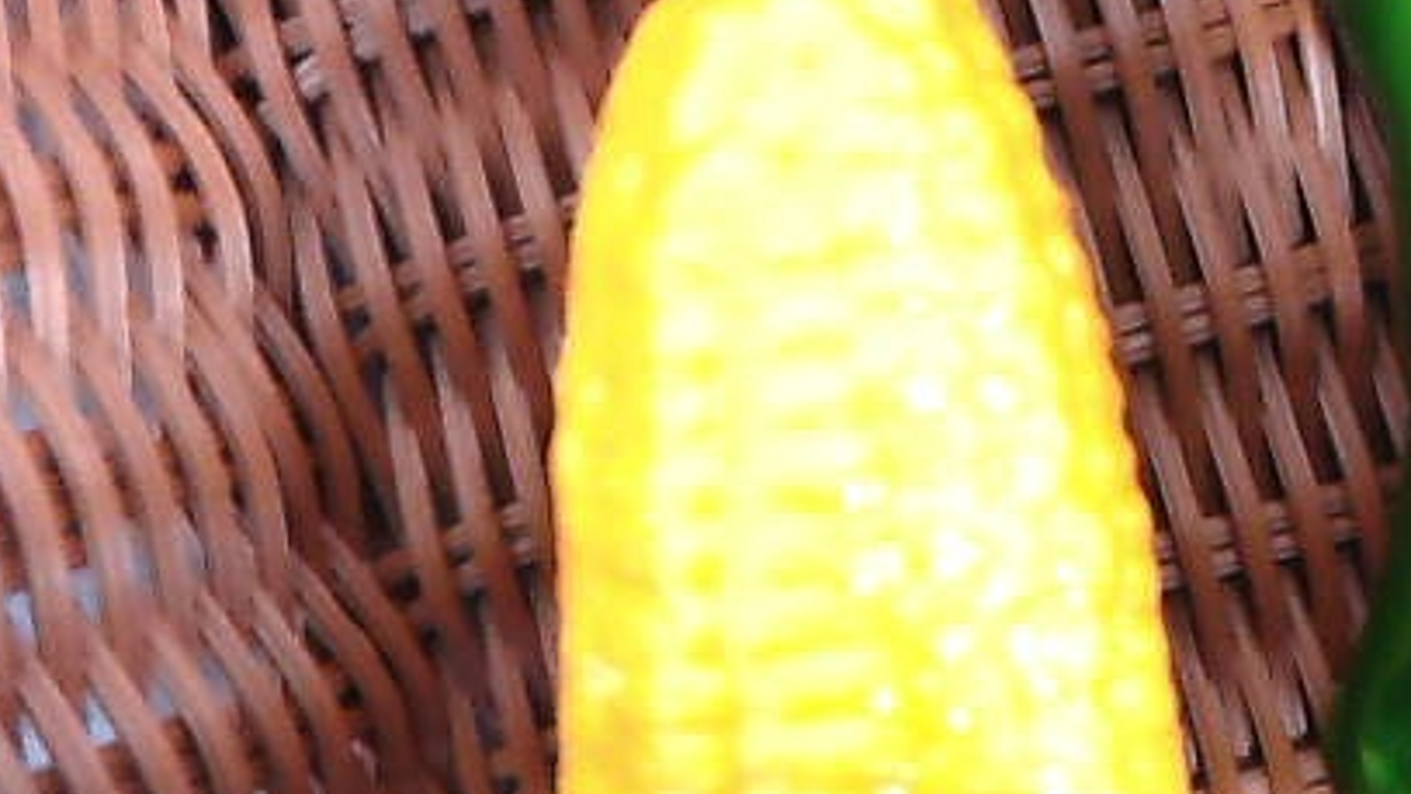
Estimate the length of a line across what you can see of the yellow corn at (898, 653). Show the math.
Actual size ≈ 3.7 cm
Edges: (560, 702), (1161, 616)
Apparent size = √((1161 - 560)² + (702 - 616)²) = 607 px
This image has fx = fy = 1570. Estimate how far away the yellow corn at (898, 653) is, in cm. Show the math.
Distance from the camera = focal length · actual size / apparent size = 1570 · 3.7 / 607 = 9.6 cm
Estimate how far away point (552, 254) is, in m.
0.147
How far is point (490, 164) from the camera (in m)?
0.146
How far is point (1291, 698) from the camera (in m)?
0.153
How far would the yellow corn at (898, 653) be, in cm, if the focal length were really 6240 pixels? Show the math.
Distance from the camera = focal length · actual size / apparent size = 6240 · 3.7 / 607 = 38.0 cm
